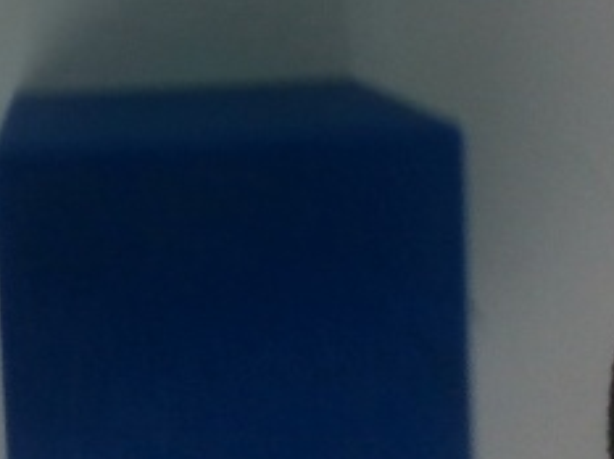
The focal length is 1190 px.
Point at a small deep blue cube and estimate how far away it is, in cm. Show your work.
Location: (233, 217)
Edge pixels: (3, 343), (464, 329)
Span in pixels = √((464 - 3)² + (343 - 329)²) = 461 px
Real span ≈ 5.6 cm
Distance from the camera = focal length · real span / span in pixels = 1190 · 5.6 / 461 = 14.5 cm
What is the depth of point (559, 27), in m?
0.176
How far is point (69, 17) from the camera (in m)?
0.168
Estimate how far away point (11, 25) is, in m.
0.167
